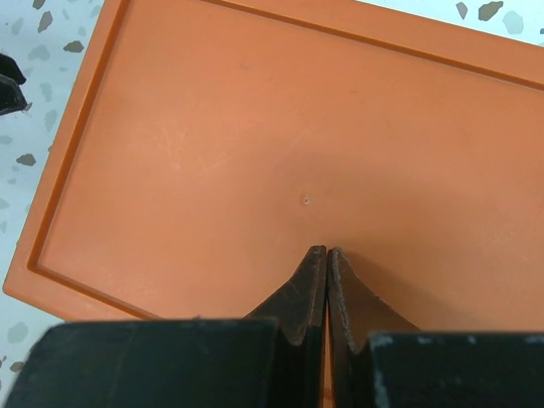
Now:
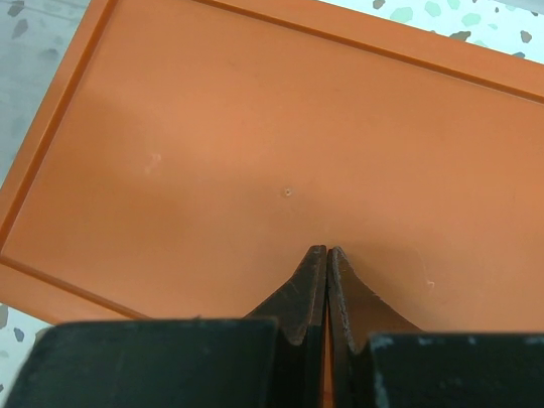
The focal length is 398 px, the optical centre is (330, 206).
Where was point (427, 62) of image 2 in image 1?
[447, 59]
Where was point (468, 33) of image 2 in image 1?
[500, 3]
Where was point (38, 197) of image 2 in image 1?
[67, 207]
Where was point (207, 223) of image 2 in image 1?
[225, 231]
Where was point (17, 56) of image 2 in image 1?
[45, 49]
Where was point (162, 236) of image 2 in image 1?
[183, 244]
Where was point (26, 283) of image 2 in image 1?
[62, 288]
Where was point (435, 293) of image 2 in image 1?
[453, 302]
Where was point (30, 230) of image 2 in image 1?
[62, 238]
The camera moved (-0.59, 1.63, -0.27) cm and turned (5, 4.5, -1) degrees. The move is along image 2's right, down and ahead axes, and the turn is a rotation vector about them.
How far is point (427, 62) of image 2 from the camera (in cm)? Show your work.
In image 1: (447, 59)
Lens distortion: small
Without the rotation = (447, 59) rotated by (-5, -4.5, 1) degrees = (413, 101)
Disparity in y = 101 - 62 = 39 px
Pixels from centre = 101 - 206 = -105 px
Depth = (focal length × move down - pixels from centre × move ahead) / disparity = (398 × 1.63 - (-105) × (-0.27)) / 39 = (648.74 - 28.35) / 39 = 620.39 / 39 = 15.9 cm
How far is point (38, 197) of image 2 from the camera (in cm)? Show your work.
In image 1: (67, 207)
Lens distortion: small
Without the rotation = (67, 207) rotated by (-5, -4.5, 1) degrees = (18, 238)
Disparity in y = 238 - 197 = 41 px
Pixels from centre = 238 - 206 = 32 px
Depth = (focal length × move down - pixels from centre × move ahead) / disparity = (398 × 1.63 - 32 × (-0.27)) / 41 = (648.74 - (-8.64)) / 41 = 657.38 / 41 = 16.0 cm
